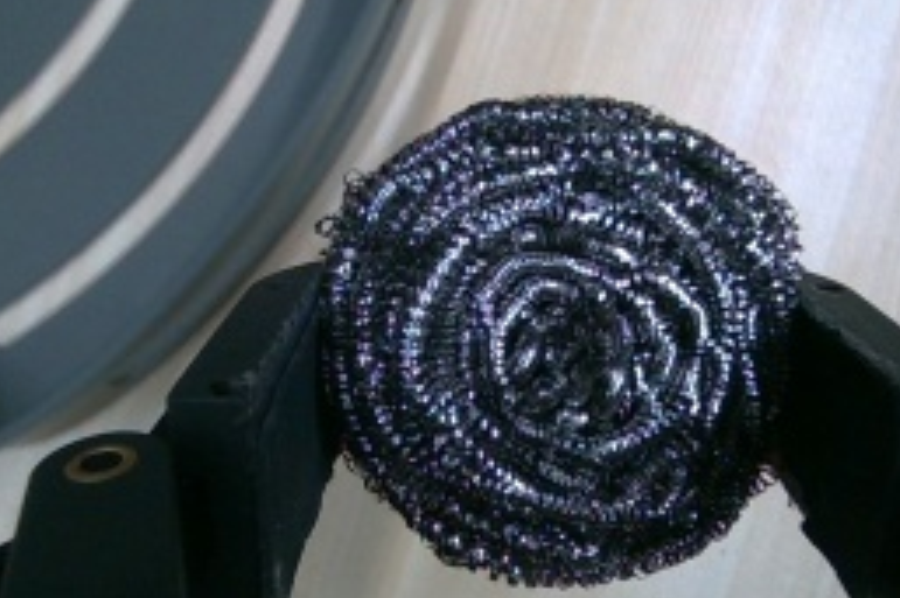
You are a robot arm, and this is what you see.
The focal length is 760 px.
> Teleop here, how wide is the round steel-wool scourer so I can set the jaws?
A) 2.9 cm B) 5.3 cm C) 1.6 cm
B
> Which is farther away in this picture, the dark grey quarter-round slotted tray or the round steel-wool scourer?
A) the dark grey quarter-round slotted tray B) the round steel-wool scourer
A
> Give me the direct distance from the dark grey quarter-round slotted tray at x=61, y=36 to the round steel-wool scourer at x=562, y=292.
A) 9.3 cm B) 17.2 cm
B
